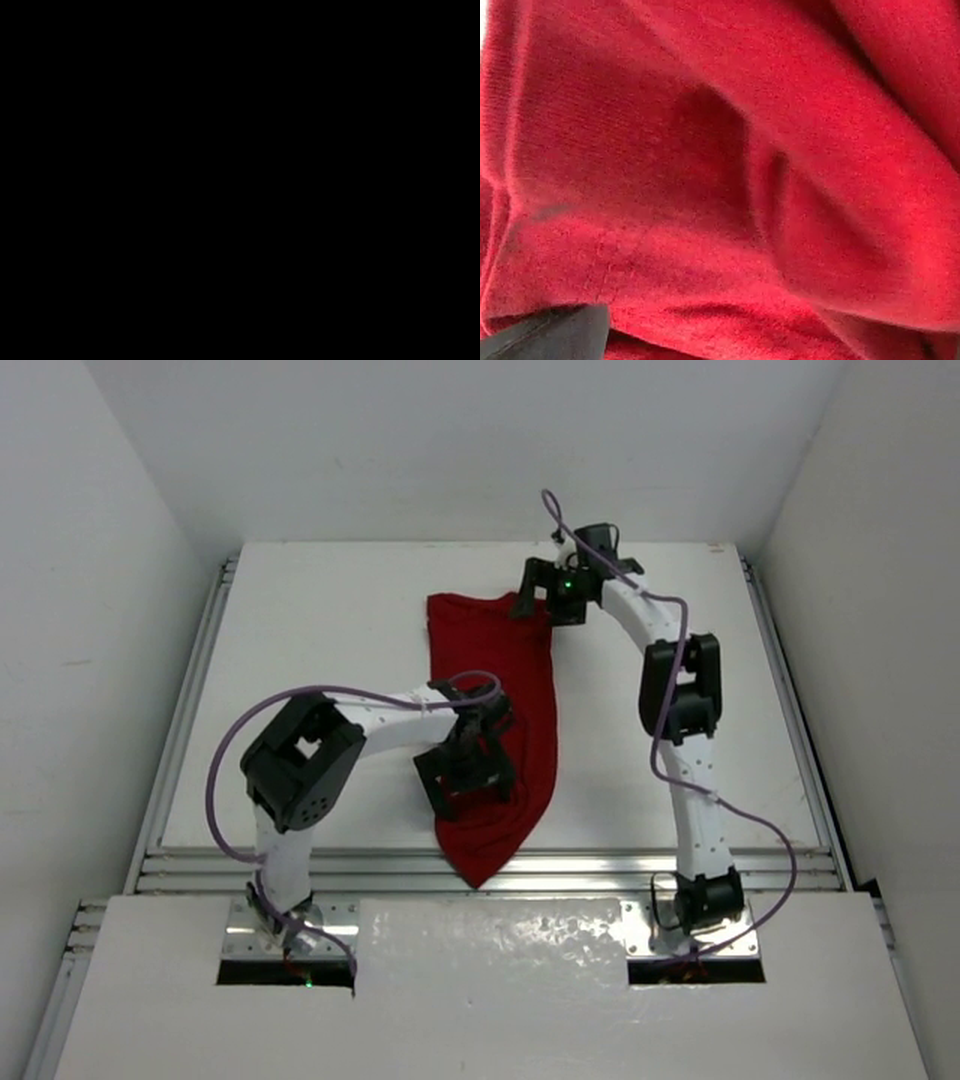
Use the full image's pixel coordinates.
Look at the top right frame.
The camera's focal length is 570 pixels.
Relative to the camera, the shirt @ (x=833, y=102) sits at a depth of 0.09 metres.
